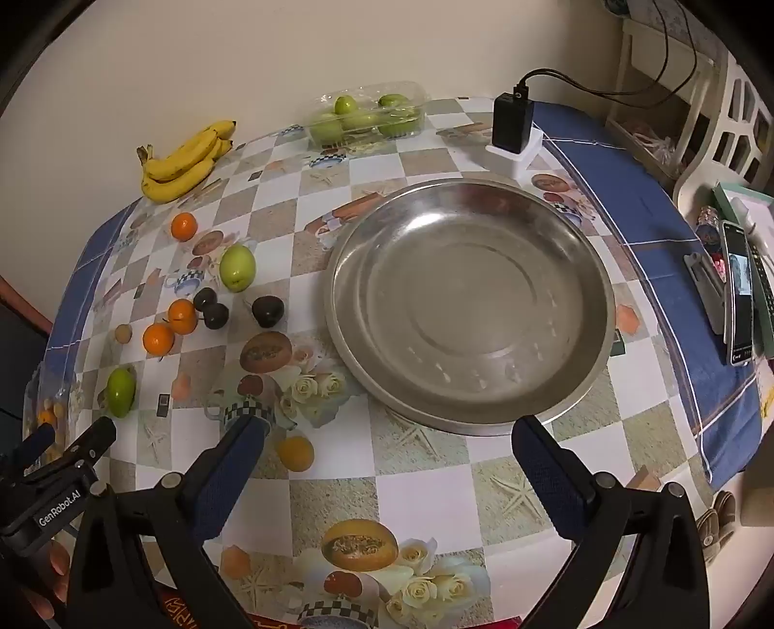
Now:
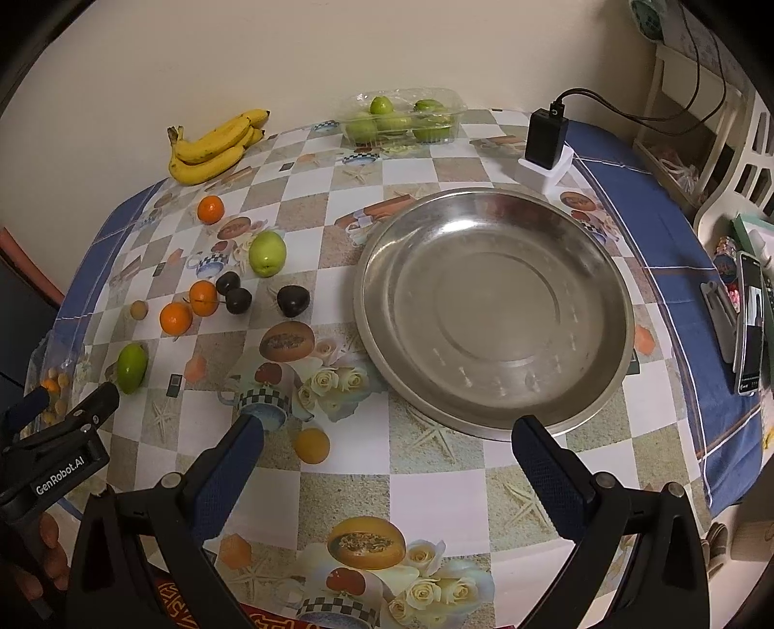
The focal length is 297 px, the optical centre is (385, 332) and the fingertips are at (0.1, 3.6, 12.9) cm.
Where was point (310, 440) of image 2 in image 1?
[294, 448]
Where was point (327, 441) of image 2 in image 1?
[311, 448]
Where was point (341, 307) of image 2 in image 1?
[315, 313]
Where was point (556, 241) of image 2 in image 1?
[528, 226]
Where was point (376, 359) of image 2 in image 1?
[350, 364]
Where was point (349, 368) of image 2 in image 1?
[327, 374]
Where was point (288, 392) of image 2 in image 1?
[270, 402]
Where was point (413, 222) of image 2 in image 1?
[380, 221]
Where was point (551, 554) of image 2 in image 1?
[545, 544]
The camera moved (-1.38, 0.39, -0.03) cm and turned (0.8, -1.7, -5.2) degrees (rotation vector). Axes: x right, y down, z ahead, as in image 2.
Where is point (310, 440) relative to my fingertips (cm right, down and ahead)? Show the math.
Match in image 1: (294, 448)
Lens distortion: too large to triangulate
Depth ≈ 19.3 cm
Right of the camera ≈ -5.2 cm
Down from the camera ≈ 7.5 cm
From the fingertips = (right, down, depth) - fingertips = (-5.2, 7.5, 19.3) - (0.1, 3.6, 12.9) = (-5.3, 3.9, 6.4) cm
Would closing now pinch that exact spot? no
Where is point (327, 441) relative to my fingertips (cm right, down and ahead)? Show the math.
Match in image 1: (311, 448)
Lens distortion: too large to triangulate
Depth ≈ 19.6 cm
Right of the camera ≈ -4.1 cm
Down from the camera ≈ 7.7 cm
From the fingertips = (right, down, depth) - fingertips = (-4.1, 7.7, 19.6) - (0.1, 3.6, 12.9) = (-4.2, 4.1, 6.7) cm
Would closing now pinch that exact spot? no
